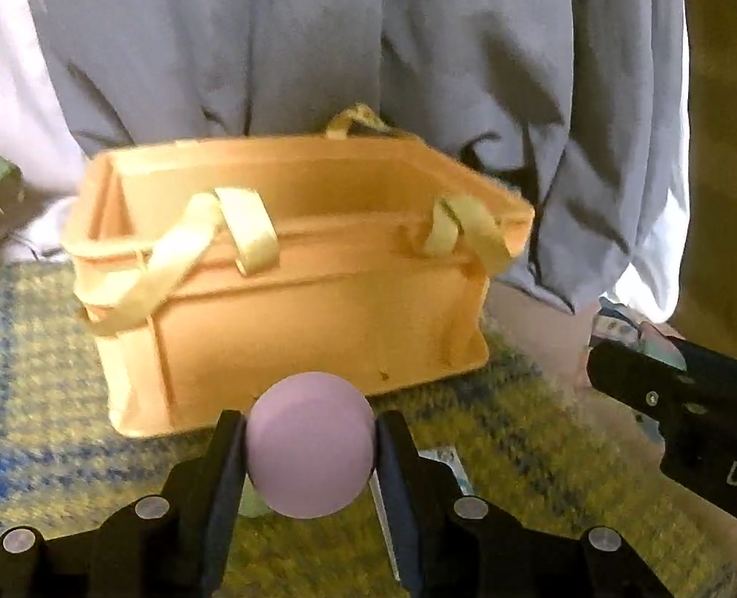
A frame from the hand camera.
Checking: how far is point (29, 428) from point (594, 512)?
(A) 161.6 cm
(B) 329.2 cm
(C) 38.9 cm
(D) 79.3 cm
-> (C)
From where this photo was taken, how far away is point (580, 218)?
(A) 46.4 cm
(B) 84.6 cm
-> (A)
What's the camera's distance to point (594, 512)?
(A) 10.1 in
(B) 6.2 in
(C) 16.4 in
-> (A)
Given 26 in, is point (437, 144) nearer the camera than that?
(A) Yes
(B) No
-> (A)
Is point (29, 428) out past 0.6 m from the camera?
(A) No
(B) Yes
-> (A)
